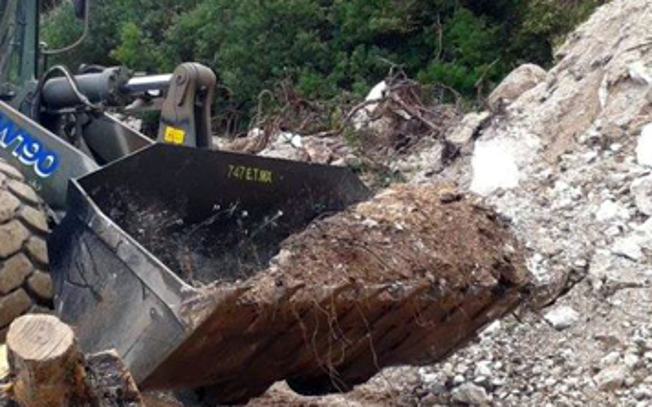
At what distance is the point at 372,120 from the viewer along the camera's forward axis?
13.2m

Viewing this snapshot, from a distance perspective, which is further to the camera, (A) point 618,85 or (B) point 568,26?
(B) point 568,26

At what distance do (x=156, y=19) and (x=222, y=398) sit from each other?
1480 centimetres

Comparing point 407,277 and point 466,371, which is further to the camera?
point 466,371

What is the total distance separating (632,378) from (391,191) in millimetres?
1752

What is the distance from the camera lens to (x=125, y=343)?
522cm

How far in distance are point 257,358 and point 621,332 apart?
8.77 feet

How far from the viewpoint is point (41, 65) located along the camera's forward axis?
25.2 feet

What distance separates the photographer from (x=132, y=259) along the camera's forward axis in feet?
17.3

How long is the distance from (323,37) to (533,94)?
6.62m

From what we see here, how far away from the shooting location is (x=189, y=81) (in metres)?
6.91

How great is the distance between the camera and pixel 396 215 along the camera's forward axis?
6105 mm

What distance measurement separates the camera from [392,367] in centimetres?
686

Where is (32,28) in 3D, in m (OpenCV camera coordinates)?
(-1.74, -1.04, 7.54)

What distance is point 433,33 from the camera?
51.6 ft

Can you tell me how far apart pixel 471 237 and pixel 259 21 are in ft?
36.3

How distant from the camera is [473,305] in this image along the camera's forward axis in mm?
6147

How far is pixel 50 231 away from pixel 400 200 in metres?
1.72

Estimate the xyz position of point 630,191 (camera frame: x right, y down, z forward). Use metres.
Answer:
(2.08, -0.08, 8.63)

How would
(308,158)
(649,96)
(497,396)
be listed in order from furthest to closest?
(308,158)
(649,96)
(497,396)

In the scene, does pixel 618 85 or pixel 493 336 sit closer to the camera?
pixel 493 336

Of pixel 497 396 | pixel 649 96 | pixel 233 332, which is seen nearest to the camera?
pixel 233 332

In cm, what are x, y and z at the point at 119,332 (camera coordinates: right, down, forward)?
(-86, 54, 526)
